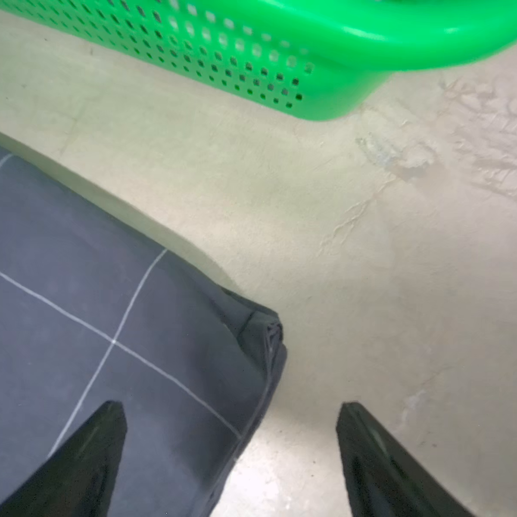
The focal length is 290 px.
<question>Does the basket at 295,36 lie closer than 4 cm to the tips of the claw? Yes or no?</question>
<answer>No</answer>
